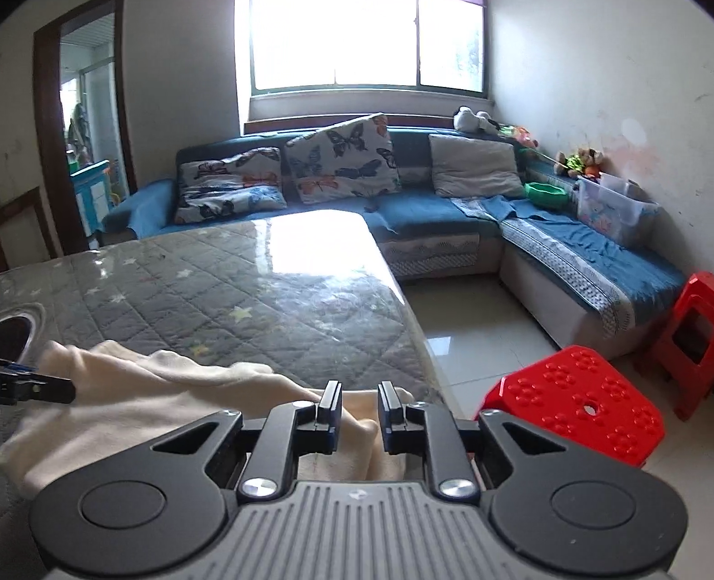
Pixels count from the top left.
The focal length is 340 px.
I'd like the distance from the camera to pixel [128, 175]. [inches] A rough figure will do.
71
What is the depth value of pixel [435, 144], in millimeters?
1915
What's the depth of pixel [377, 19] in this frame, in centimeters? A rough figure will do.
215
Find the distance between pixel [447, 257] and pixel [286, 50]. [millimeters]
2166
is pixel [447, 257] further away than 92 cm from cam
yes
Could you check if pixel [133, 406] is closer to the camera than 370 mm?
yes
